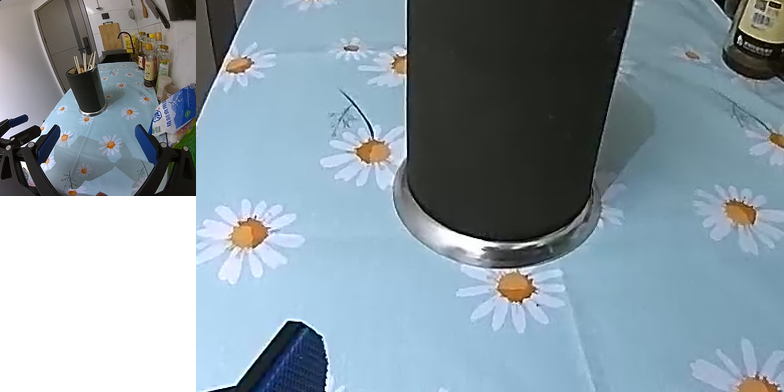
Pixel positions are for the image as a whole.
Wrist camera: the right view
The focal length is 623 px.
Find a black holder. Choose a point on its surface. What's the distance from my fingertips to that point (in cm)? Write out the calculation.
Where the fingertips would meet: at (578, 319), depth ≈ 13.1 cm
Black holder: at (522, 78), depth ≈ 26.1 cm
Ahead = object depth - fingertip depth = 26.1 - 13.1 = 13.0 cm
Right of the fingertips ≈ -2.4 cm
Down from the fingertips ≈ -6.8 cm
Straight-line distance = sqrt(ahead^2 + right^2 + down^2) = sqrt(13.0^2 + (-2.4)^2 + (-6.8)^2) = 14.9 cm
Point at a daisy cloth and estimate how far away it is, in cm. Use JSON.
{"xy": [677, 109], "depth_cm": 46.9}
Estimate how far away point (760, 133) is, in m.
0.460
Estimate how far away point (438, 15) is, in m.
0.253
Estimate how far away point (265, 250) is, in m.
0.296
